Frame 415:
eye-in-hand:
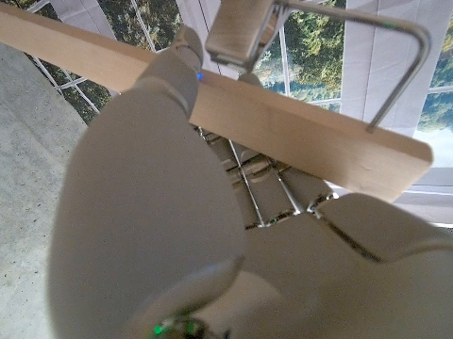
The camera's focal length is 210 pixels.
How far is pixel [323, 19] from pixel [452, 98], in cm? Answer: About 29.9 cm
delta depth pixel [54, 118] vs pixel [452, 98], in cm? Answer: About 38.4 cm
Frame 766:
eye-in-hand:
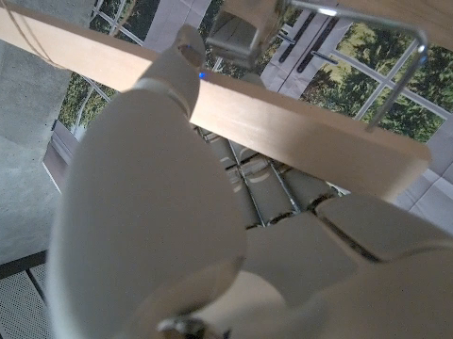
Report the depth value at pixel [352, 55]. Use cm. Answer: About 45.0 cm
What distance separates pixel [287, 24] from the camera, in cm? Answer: About 49.1 cm
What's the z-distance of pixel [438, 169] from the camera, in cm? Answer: About 41.0 cm
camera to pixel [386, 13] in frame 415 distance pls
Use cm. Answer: About 40.9 cm
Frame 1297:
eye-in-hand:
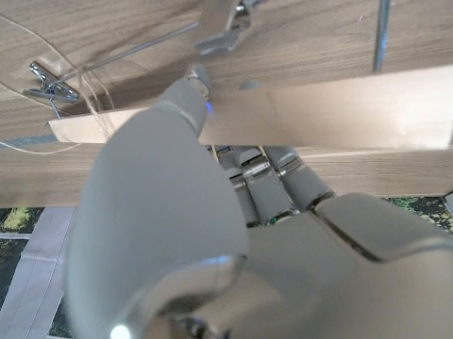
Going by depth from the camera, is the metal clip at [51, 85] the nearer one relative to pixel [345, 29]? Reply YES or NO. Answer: NO
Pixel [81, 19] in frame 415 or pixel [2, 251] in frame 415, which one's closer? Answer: Pixel [81, 19] in frame 415
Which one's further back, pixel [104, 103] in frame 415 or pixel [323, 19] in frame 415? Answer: Pixel [104, 103] in frame 415
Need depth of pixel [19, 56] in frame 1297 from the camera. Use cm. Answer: About 20.8 cm
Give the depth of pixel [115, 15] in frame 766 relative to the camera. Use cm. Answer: About 66.1 cm
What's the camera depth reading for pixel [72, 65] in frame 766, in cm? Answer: About 17.0 cm
